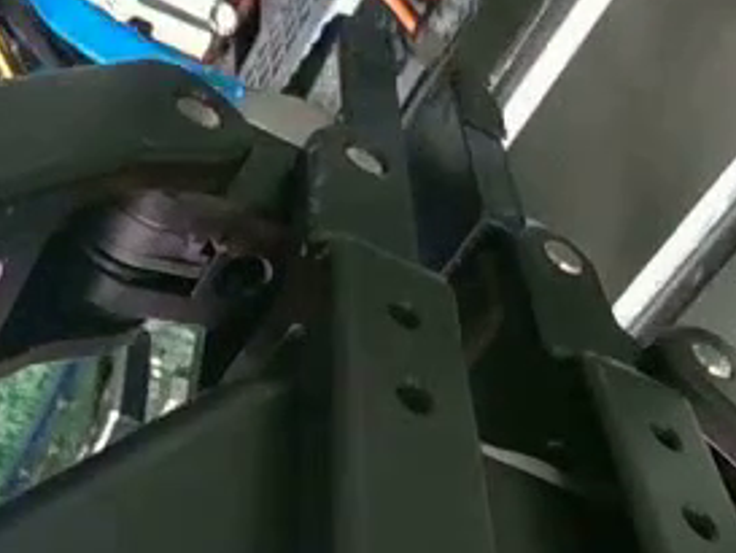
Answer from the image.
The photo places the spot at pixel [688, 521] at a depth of 8.8 centimeters.
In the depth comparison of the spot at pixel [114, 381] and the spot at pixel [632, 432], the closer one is the spot at pixel [632, 432].
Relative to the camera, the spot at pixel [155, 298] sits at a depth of 11.0 centimeters.
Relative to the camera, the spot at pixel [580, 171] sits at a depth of 28.9 centimeters.
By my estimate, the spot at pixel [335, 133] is 12.6 centimeters from the camera.
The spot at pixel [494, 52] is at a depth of 20.1 centimeters.
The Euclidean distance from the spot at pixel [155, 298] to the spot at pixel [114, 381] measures 25.9 centimeters.
